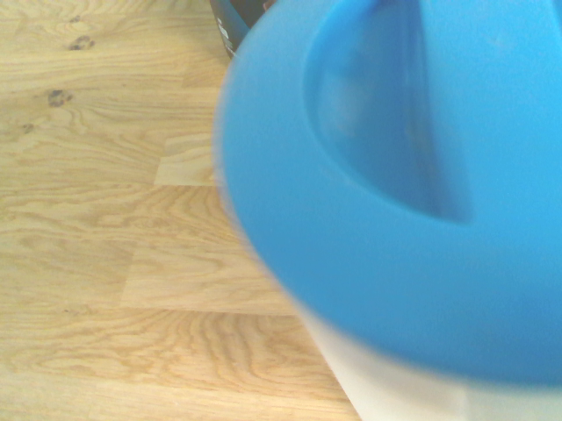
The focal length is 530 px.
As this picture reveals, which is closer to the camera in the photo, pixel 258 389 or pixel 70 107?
pixel 258 389

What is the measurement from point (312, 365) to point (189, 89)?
262mm

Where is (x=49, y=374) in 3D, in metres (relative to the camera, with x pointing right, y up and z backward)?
(-0.153, -0.111, -0.354)

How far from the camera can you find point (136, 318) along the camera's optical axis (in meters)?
0.364

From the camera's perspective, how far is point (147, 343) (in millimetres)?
354

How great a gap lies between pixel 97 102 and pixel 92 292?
0.183m

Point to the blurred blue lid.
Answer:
[395,219]

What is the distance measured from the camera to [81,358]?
1.167ft

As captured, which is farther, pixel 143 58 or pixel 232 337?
pixel 143 58

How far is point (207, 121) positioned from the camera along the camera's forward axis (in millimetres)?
444

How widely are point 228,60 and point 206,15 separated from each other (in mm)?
67

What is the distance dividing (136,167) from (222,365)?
18.0cm

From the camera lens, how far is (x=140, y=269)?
383 mm

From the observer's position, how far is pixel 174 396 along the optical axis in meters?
0.333

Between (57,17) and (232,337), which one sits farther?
(57,17)

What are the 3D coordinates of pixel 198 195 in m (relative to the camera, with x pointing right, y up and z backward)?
(-0.064, 0.008, -0.407)

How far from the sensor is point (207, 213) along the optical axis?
398mm

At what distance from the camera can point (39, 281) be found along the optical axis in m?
0.390
